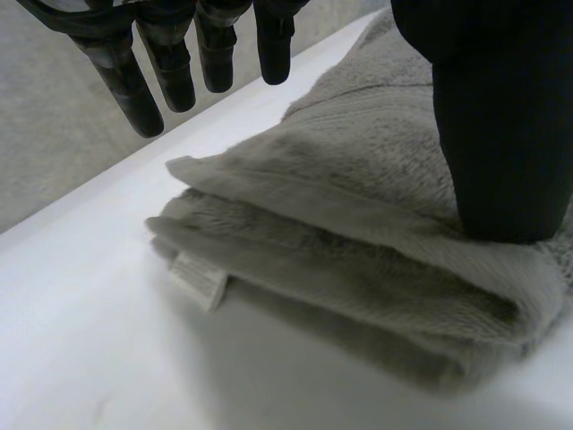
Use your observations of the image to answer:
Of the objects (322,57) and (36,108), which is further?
(322,57)

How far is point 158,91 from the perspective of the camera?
0.603m

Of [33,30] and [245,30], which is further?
[245,30]

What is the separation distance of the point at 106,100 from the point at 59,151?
0.357 feet

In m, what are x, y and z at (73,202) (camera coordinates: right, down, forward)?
(-0.312, -0.022, 0.511)

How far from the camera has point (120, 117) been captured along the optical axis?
0.579 metres

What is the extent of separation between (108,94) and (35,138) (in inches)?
4.98

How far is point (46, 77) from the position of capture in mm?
511

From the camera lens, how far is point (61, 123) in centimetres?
53.2

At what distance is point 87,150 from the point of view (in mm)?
559

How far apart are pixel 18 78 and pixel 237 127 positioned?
31.3 cm

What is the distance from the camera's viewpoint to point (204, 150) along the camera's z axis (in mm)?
520

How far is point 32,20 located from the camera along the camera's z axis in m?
0.492

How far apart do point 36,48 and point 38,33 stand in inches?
0.85

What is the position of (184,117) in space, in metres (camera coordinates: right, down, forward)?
(-0.186, -0.182, 0.636)

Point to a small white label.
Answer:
(198, 280)

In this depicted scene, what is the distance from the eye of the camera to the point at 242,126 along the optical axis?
0.551m

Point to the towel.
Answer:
(358, 232)
